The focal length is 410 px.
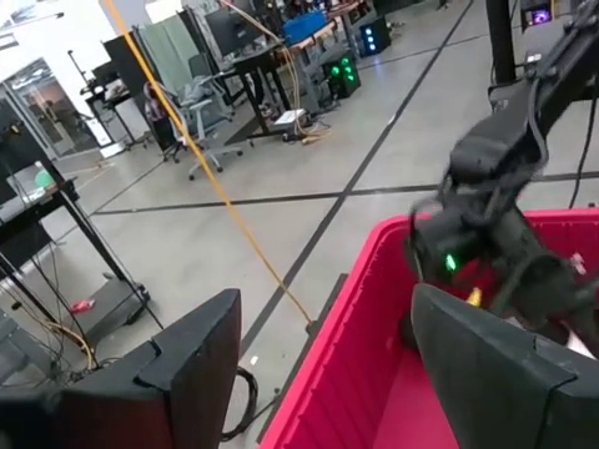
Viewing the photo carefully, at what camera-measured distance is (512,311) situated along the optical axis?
41.7cm

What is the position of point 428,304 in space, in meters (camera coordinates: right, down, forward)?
(0.030, 0.019, 0.094)

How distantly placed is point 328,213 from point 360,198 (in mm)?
247

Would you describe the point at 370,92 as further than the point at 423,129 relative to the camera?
Yes

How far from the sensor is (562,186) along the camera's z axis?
7.371ft

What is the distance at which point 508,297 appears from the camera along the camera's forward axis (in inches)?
15.72

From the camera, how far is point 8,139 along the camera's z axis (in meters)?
2.056

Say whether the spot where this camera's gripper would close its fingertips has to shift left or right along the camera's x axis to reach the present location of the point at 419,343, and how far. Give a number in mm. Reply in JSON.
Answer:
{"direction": "right", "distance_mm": 23}

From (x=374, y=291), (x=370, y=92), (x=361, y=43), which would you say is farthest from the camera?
(x=361, y=43)

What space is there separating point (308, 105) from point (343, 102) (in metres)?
0.413

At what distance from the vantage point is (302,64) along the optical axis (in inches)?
185.46

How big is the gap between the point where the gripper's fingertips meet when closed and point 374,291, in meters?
0.491

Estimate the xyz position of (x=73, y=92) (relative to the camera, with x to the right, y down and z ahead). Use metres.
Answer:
(-3.251, -1.889, 5.668)

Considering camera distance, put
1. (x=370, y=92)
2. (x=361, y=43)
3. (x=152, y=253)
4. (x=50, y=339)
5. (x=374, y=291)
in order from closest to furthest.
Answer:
(x=374, y=291) < (x=50, y=339) < (x=152, y=253) < (x=370, y=92) < (x=361, y=43)

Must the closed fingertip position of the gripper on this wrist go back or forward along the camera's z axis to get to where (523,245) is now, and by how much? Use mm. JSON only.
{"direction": "forward", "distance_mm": 288}

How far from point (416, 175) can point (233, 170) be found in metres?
2.095

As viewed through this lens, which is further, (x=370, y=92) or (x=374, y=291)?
(x=370, y=92)

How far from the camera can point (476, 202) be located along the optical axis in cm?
39.9

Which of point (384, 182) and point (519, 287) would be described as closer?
point (519, 287)

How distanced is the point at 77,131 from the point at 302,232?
15.183 ft

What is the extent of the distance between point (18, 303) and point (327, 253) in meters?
2.205

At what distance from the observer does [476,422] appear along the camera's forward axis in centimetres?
7.6

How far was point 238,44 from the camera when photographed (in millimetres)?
4271

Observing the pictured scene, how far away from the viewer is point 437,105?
375.5cm

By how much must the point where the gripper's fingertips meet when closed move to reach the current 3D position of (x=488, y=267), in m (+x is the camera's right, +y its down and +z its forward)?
(0.187, 0.024, 0.309)

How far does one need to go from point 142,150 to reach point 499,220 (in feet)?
22.015

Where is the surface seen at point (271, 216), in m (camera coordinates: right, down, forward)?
(-0.221, -0.063, 3.147)
